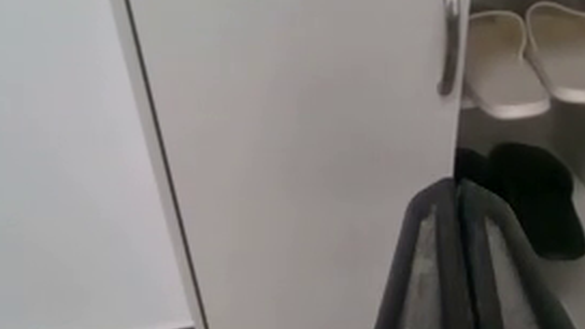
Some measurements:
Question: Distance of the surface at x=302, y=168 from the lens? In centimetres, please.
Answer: 57.9 centimeters

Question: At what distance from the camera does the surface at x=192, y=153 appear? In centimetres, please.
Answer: 55.2 centimeters

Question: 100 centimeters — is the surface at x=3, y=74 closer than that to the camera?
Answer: Yes

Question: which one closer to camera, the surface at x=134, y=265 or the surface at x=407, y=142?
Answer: The surface at x=407, y=142

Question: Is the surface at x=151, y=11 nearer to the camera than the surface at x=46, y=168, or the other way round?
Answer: The surface at x=151, y=11

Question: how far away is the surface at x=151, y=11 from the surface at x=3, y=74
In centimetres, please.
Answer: 37.8 centimeters

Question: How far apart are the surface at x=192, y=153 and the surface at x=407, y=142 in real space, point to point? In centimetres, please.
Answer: 17.2 centimeters

